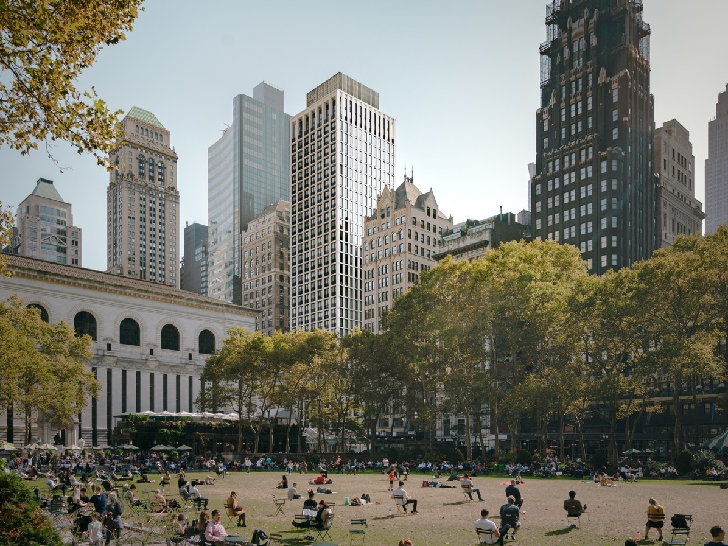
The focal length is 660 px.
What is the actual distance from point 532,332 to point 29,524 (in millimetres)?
51610

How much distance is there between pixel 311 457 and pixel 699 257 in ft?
117

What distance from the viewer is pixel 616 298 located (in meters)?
51.0

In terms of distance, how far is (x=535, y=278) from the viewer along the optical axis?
2249 inches

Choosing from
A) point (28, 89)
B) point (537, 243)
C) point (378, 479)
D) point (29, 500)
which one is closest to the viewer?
point (29, 500)

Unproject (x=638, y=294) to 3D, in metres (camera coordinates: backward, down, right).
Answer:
(-50.92, 1.60, 20.73)

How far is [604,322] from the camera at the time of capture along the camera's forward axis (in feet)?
172

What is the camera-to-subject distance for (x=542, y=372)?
55.7m

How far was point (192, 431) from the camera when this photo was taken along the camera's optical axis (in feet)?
216

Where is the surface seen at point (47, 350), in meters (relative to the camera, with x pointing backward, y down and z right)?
(-61.01, 7.32, -29.74)

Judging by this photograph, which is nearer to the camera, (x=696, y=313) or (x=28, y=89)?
(x=28, y=89)

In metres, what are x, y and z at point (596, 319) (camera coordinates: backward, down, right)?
(-52.78, 3.67, 18.23)

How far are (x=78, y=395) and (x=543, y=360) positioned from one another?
137 ft

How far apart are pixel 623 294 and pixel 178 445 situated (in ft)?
138

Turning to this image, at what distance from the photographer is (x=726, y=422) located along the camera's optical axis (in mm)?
70374

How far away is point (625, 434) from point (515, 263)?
2981cm

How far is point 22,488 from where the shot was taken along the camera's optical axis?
24.6ft

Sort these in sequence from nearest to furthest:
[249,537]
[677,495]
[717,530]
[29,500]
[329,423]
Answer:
1. [29,500]
2. [717,530]
3. [249,537]
4. [677,495]
5. [329,423]

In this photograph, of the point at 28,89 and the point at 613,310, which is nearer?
the point at 28,89

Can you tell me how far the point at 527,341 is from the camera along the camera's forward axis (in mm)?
56151

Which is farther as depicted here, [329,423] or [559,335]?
[329,423]

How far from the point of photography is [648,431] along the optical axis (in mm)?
75480

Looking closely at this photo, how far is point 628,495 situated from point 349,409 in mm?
37278
